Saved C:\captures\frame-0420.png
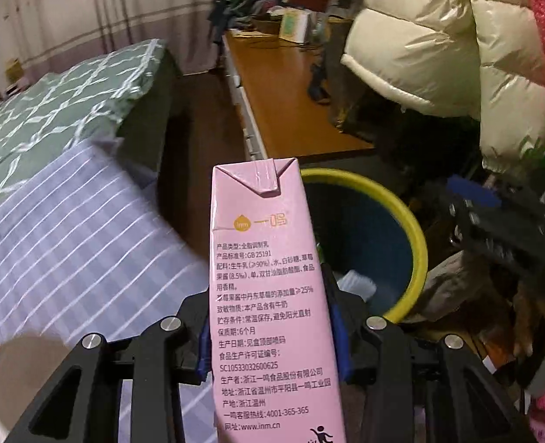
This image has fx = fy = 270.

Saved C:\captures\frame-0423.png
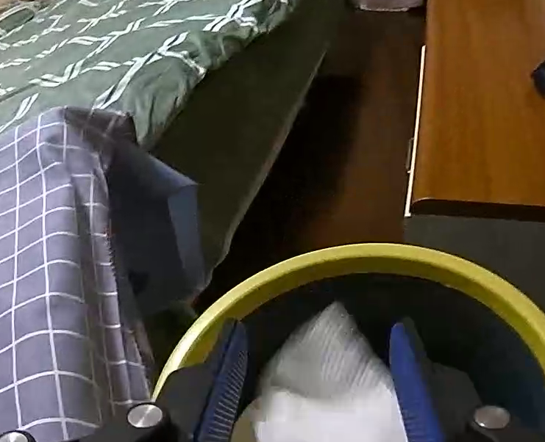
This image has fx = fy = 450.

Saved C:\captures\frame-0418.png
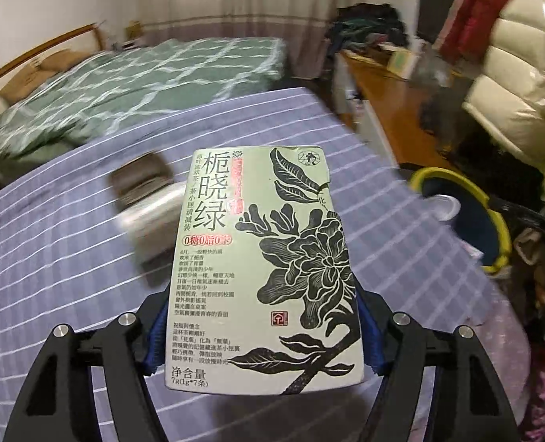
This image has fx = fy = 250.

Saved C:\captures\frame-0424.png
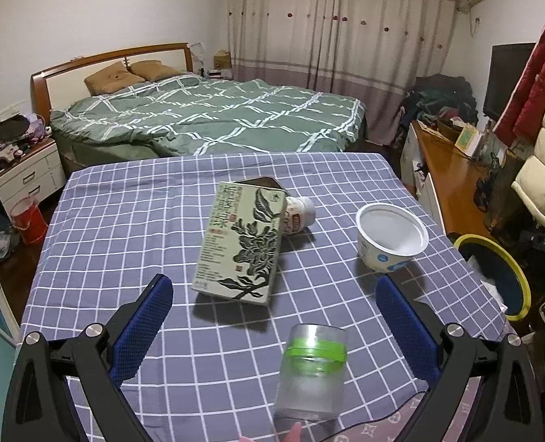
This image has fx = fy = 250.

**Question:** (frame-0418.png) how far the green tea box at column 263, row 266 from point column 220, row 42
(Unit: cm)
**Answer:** 205.2 centimeters

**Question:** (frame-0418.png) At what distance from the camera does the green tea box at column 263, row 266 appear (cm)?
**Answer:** 9.2 centimeters

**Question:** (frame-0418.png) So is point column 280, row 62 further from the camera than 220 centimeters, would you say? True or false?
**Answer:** false

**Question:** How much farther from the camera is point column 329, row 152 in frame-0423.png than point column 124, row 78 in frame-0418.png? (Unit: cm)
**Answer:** 61.1 centimeters

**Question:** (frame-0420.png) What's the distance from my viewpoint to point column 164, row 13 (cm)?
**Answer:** 186.6 centimeters

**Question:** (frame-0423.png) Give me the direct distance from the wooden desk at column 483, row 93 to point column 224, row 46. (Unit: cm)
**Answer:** 59.5 centimeters

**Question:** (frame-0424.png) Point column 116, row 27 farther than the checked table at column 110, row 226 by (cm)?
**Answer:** 117.4 centimeters

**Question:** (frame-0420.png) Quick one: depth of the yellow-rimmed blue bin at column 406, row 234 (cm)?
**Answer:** 31.6 centimeters

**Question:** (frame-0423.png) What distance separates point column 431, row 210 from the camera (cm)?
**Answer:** 48.9 centimeters

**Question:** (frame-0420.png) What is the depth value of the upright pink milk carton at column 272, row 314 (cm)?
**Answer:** 8.4 centimeters

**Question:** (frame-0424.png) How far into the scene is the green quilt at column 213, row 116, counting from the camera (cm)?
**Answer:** 122.6 centimeters

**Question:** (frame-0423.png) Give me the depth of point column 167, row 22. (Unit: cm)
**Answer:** 116.1 centimeters

